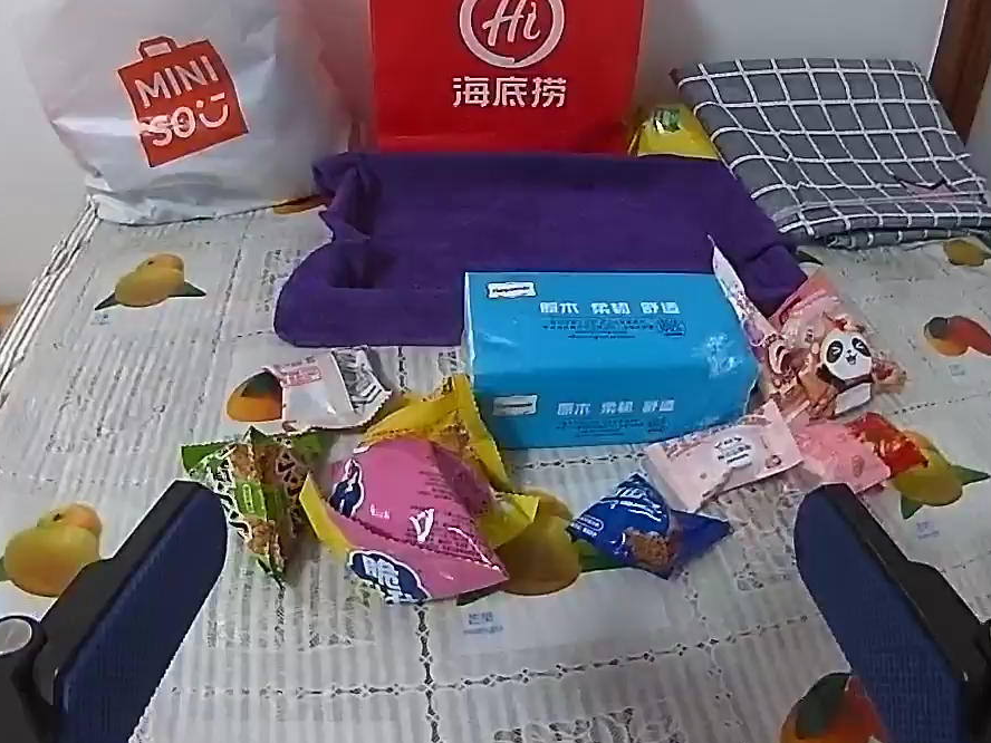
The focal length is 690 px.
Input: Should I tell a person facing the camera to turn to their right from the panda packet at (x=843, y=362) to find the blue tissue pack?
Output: Yes
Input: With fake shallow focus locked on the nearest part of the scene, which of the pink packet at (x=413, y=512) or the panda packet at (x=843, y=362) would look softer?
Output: The panda packet
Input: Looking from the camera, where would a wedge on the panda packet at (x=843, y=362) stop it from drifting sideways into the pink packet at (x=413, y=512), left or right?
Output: Left
